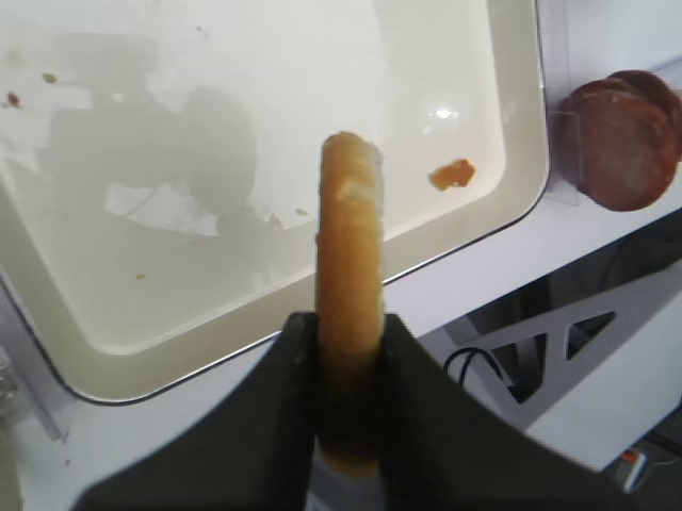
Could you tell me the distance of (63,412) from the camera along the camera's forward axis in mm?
237

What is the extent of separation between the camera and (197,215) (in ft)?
0.787

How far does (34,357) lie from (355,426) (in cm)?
17.1

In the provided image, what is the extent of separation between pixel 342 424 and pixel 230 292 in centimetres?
16.4

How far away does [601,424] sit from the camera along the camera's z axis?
45.7cm

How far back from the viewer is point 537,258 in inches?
13.15

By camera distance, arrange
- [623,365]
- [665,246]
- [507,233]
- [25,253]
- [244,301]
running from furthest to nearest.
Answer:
[623,365] → [665,246] → [507,233] → [244,301] → [25,253]

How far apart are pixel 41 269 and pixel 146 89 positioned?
0.087 meters

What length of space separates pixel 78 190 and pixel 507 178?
0.219 m

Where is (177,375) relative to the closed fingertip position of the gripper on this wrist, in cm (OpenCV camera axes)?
(-7.5, 3.7, 11.6)

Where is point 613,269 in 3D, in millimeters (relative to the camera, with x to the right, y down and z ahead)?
(216, 31, 419)

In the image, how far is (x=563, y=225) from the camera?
0.333m

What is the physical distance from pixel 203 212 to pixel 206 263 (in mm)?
25

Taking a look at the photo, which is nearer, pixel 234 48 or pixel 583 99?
pixel 234 48

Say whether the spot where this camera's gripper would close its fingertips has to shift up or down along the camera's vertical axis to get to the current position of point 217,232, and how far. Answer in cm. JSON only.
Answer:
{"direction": "up", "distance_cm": 2.7}

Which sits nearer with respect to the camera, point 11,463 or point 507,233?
point 11,463

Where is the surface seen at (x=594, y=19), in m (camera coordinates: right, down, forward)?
(0.139, -0.117, 0.291)

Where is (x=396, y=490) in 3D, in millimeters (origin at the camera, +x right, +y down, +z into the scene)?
(9, 41, 83)

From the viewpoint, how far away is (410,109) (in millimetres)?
264

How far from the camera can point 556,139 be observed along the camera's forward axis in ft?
0.907

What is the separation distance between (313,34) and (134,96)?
8.1cm

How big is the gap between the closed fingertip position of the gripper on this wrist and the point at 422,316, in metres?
0.198

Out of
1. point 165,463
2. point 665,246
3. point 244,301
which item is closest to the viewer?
point 165,463

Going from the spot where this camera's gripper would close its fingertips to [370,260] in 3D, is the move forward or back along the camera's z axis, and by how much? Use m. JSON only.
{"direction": "back", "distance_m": 0.021}

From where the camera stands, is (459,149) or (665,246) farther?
(665,246)

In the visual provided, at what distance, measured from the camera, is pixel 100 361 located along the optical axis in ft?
0.778

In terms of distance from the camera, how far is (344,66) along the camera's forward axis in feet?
0.801
